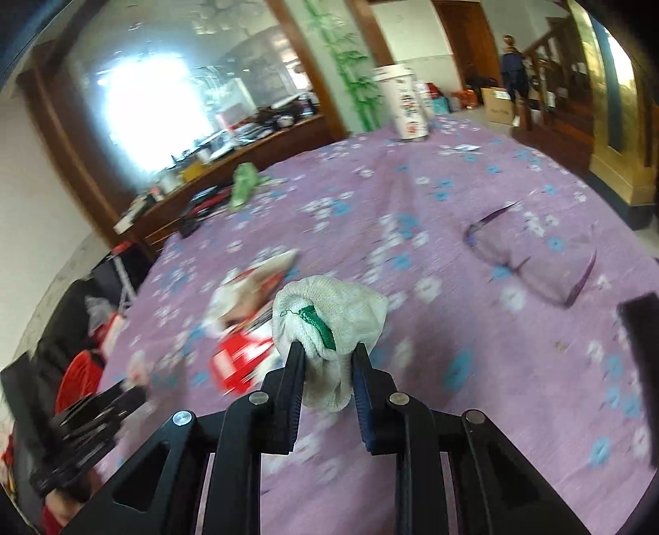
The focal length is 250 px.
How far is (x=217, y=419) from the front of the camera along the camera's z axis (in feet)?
0.229

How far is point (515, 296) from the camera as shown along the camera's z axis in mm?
169

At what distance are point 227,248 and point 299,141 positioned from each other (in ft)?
1.803

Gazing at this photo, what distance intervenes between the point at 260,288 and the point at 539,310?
0.275 metres

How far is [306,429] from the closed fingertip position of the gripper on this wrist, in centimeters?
8.9

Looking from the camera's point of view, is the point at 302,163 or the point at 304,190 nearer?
the point at 304,190

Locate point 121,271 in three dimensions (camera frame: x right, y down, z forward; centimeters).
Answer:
(-101.2, -6.4, 95.9)

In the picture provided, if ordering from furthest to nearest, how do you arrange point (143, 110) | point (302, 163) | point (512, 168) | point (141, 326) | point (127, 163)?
1. point (127, 163)
2. point (143, 110)
3. point (302, 163)
4. point (141, 326)
5. point (512, 168)

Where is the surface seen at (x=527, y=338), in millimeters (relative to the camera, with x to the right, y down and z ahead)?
(154, 41, 143)

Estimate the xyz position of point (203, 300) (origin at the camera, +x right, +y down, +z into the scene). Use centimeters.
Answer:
(-18.4, 2.4, 35.4)

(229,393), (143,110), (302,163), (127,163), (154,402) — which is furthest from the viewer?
(127,163)

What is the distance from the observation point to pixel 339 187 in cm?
43.1

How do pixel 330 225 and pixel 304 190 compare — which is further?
pixel 304 190

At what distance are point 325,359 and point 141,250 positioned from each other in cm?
151.6

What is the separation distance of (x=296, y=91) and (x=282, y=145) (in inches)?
10.45

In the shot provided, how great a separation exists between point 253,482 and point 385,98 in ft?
2.016

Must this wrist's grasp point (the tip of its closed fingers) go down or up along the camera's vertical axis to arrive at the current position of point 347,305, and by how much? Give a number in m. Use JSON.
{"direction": "up", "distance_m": 0.027}

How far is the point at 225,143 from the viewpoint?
31.49 inches

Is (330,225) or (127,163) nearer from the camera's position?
(330,225)

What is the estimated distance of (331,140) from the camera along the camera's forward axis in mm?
784

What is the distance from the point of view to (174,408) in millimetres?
232

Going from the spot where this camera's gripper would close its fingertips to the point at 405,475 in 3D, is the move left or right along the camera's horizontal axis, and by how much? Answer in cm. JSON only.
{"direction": "right", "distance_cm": 1.8}

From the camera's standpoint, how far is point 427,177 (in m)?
0.340

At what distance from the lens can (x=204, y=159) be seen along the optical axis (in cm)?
84.6

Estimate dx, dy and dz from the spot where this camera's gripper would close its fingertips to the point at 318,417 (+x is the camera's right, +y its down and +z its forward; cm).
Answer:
(-0.6, 6.7, 4.8)

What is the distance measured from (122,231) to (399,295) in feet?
4.691

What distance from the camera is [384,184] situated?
1.234 feet
